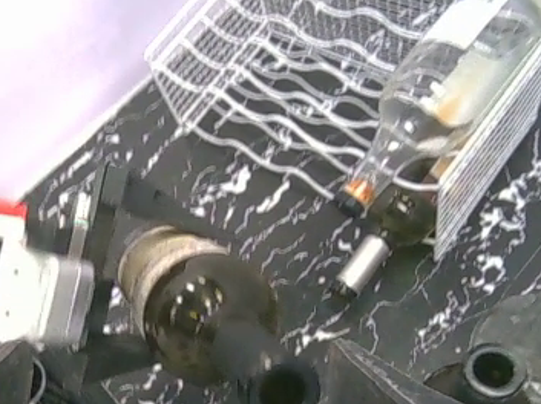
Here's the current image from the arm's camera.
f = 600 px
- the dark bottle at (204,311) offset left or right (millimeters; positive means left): -12
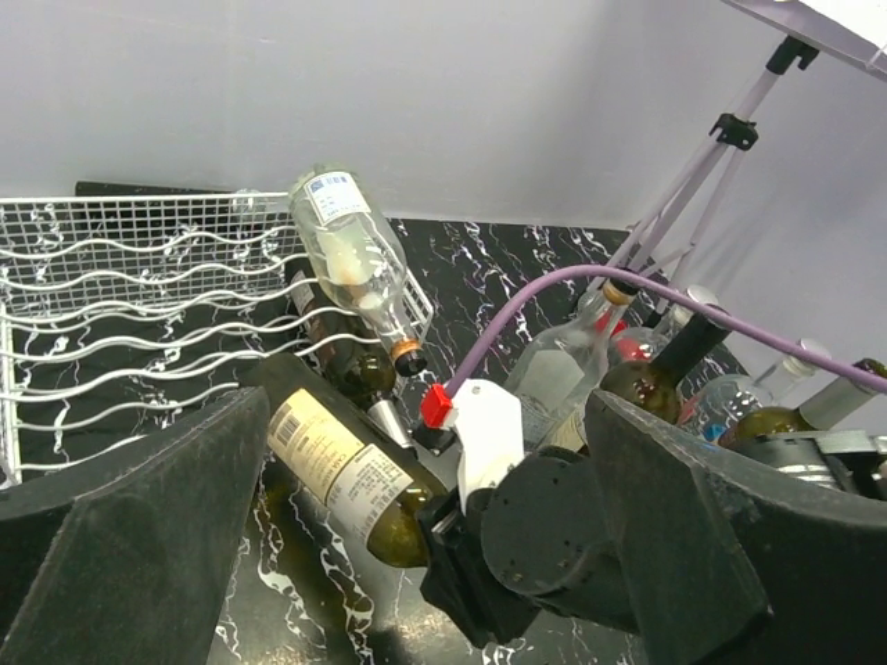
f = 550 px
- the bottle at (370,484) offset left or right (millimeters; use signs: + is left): +44
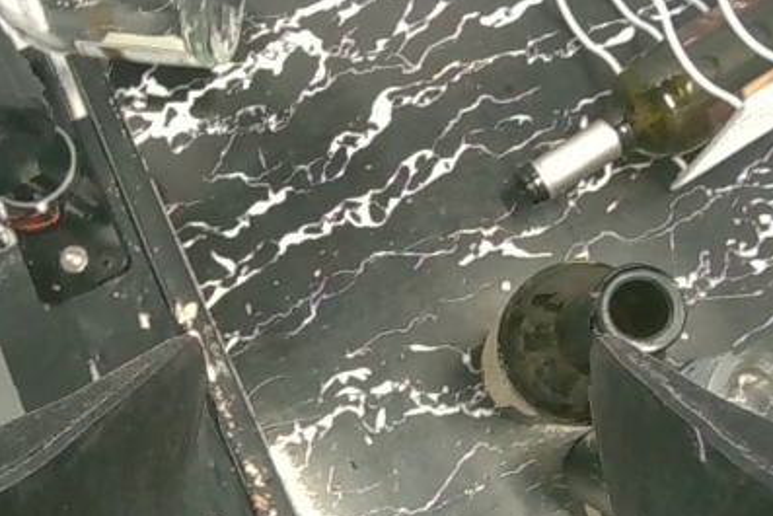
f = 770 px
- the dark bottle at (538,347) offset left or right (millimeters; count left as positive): -60
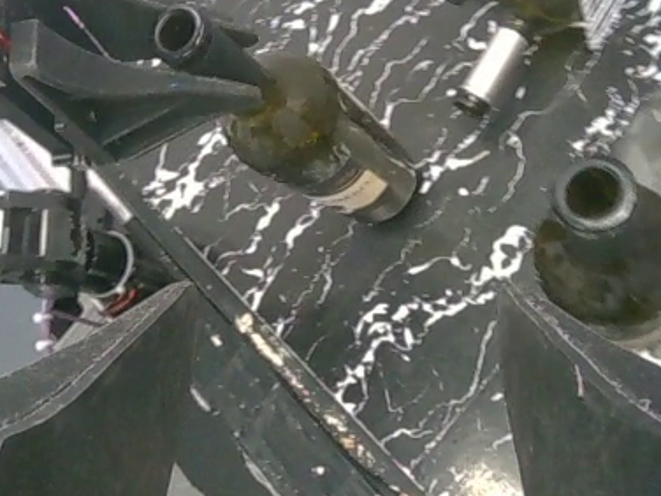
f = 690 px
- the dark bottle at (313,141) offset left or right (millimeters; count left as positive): +21
